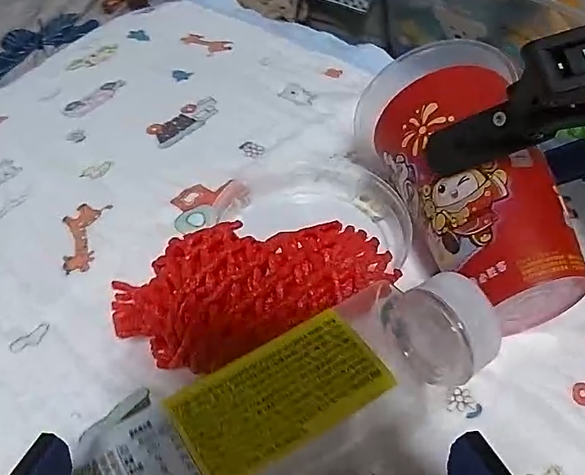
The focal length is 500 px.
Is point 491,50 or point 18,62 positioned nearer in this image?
point 491,50

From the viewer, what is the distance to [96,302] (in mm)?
224

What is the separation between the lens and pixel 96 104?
34.5cm

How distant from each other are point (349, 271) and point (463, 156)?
0.205ft

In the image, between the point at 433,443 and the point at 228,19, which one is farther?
the point at 228,19

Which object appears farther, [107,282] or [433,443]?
[107,282]

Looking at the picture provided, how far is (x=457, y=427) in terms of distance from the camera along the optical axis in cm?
18.1

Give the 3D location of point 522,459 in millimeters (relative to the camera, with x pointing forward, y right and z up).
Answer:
(170, 93, -84)

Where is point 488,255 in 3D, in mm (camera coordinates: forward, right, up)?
(177, 73, -5)

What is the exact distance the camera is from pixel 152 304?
17.5cm

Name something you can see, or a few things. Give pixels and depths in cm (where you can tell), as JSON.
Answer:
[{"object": "red mesh net", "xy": [241, 300]}, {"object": "yellow label", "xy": [257, 423], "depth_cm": 13.0}, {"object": "clear cup", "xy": [339, 202]}]

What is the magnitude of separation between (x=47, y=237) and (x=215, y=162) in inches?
4.13

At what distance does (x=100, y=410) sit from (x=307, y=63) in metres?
0.29

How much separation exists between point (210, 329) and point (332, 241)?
2.43 inches

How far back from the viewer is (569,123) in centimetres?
15.1

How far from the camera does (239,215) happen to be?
25.9 centimetres

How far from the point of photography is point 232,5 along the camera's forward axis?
45.0 cm

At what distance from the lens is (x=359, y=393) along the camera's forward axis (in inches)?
5.34
